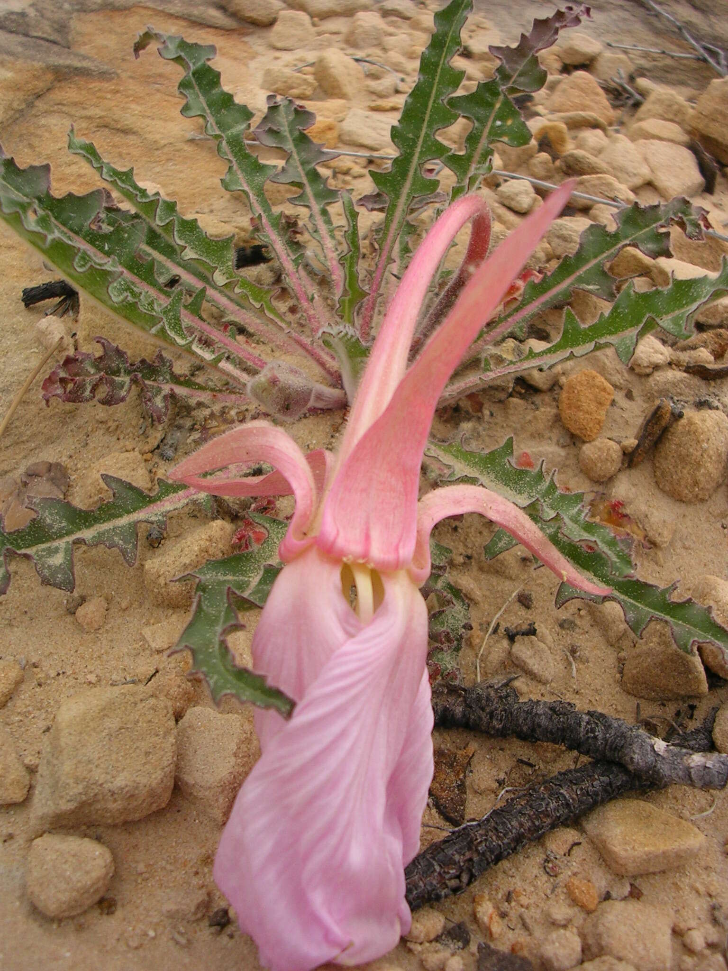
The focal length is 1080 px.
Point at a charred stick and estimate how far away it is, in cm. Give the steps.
Location: (512, 829)
Endpoints: (407, 887), (622, 767)
Size in pixels = sqrt((622 - 407)^2 + (887 - 767)^2) = 246 px
Actual size: about 4.1 cm
Depth = focal length * actual size / size in pixels = 1080 * 4.1 / 246 = 18.0 cm
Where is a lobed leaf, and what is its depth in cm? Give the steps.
Location: (224, 618)
Endpoints: (220, 697), (250, 513)
Size in pixels = sqrt((250 - 220)^2 + (697 - 513)^2) = 186 px
Actual size: about 2.8 cm
Depth = focal length * actual size / size in pixels = 1080 * 2.8 / 186 = 16.3 cm
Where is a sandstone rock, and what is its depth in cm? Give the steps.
Location: (106, 759)
Endpoints: (34, 827), (166, 701)
Size in pixels = sqrt((166 - 34)^2 + (827 - 701)^2) = 182 px
Actual size: about 3.0 cm
Depth = focal length * actual size / size in pixels = 1080 * 3.0 / 182 = 17.8 cm
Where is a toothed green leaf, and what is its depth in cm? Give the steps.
Location: (532, 496)
Endpoints: (431, 442), (631, 560)
Size in pixels = sqrt((631 - 431)^2 + (560 - 442)^2) = 232 px
Actual size: about 4.7 cm
Depth = focal length * actual size / size in pixels = 1080 * 4.7 / 232 = 21.9 cm
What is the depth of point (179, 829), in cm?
18.2
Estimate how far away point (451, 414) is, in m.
0.262
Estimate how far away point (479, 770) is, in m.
0.196
